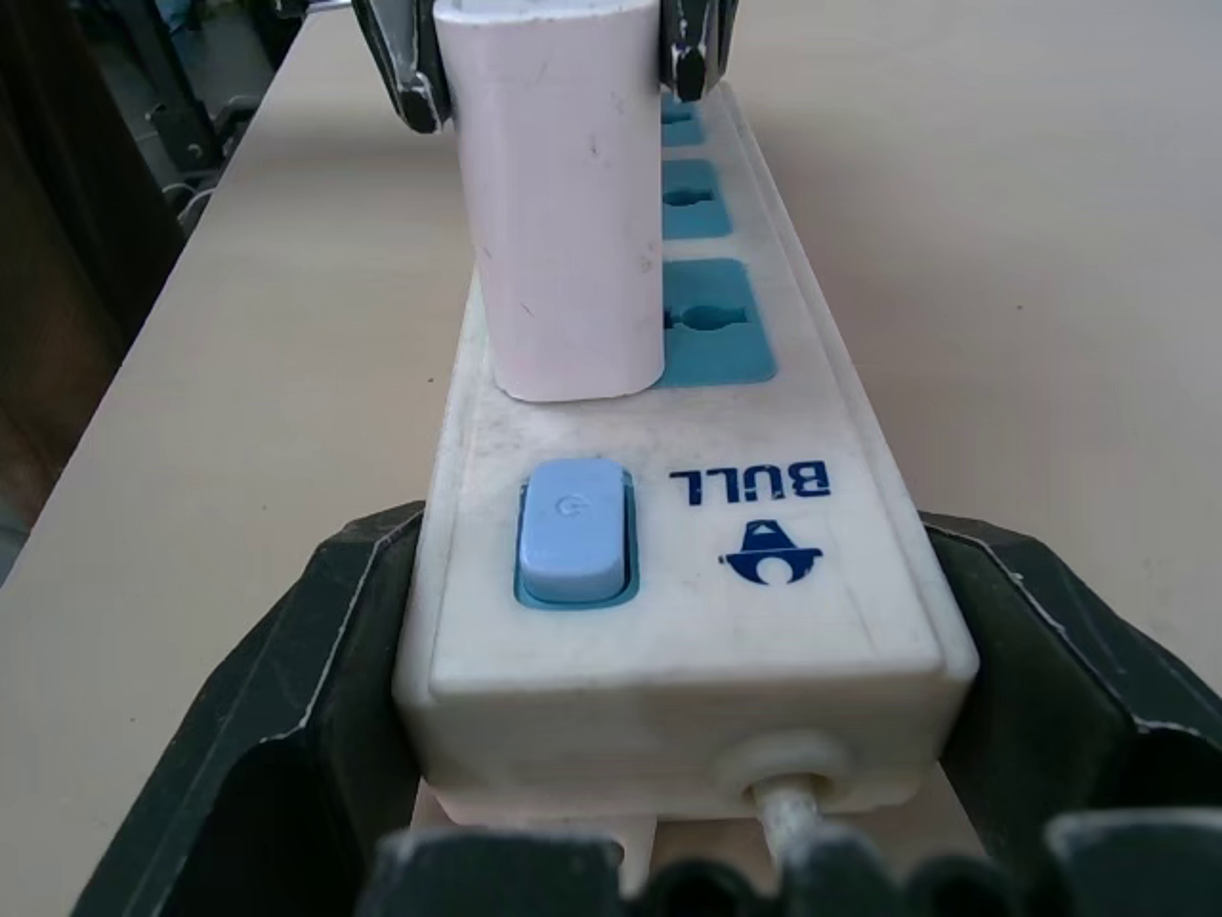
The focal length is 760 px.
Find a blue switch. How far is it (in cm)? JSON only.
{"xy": [573, 530], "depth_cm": 7.7}
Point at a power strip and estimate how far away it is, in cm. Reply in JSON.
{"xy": [671, 558], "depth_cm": 7.9}
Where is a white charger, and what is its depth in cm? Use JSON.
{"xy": [566, 190], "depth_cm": 8.0}
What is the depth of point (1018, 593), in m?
0.068
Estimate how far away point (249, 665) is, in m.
0.061
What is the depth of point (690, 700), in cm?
7.0
